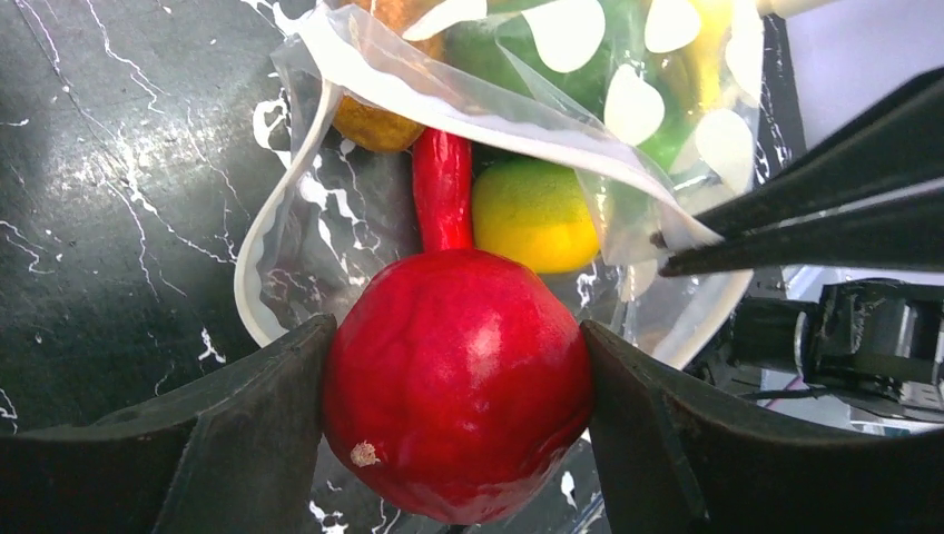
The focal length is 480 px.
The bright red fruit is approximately 0.061 m in width.
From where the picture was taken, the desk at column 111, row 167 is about 0.176 m away.
